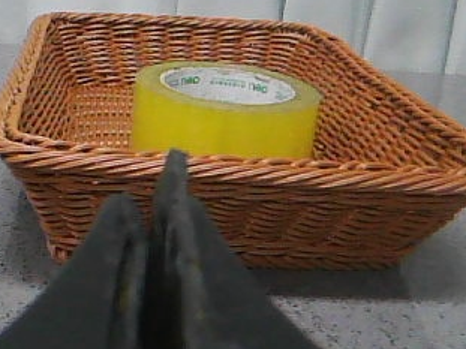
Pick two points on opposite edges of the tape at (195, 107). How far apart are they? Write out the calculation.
Actual size ≈ 10.3 cm
Opposite edges: (134, 104), (317, 114)
Size in pixels = sqrt((317 - 134)^2 + (114 - 104)^2) = 183 px
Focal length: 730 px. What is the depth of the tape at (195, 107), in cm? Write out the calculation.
Distance from the camera = focal length * actual size / size in pixels = 730 * 10.3 / 183 = 41.1 cm
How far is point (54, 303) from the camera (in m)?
0.08
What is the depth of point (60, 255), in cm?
34.2
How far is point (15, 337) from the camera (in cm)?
7.6
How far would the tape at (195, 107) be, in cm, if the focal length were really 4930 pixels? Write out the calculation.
Distance from the camera = focal length * actual size / size in pixels = 4930 * 10.3 / 183 = 277.5 cm
